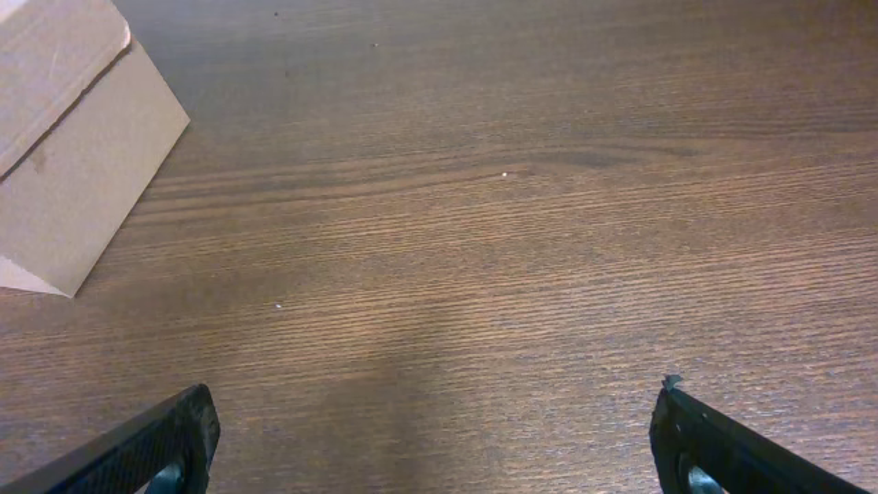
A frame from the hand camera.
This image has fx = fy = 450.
> Relative to the gripper, where exactly is the box at [96, 121]: left/right, above/below, ahead/behind? Measure in centimetres.
left: 17.7 centimetres, up: 3.5 centimetres, forward: 16.1 centimetres
